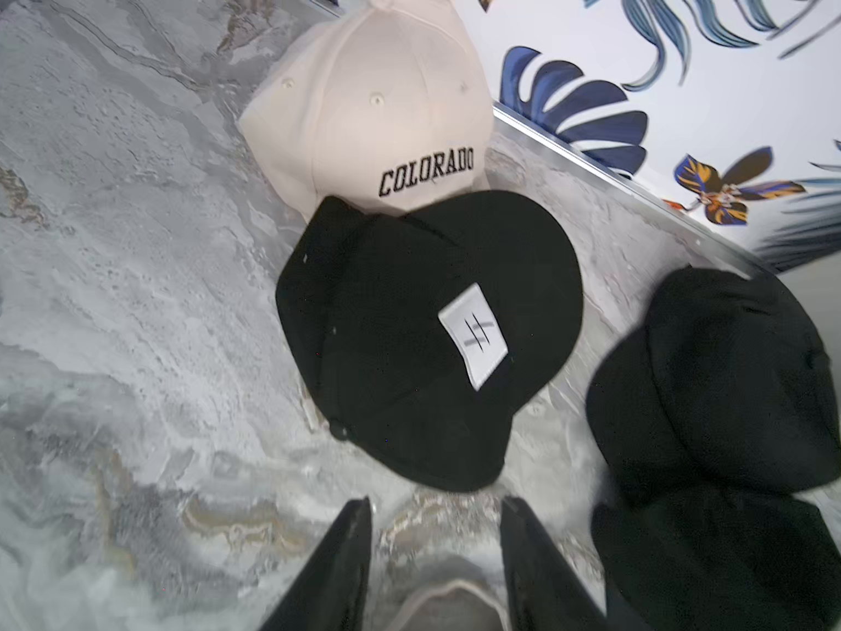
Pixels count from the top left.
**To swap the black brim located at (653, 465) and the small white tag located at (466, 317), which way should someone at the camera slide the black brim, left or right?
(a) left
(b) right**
a

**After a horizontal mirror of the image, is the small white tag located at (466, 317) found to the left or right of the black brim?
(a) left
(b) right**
b

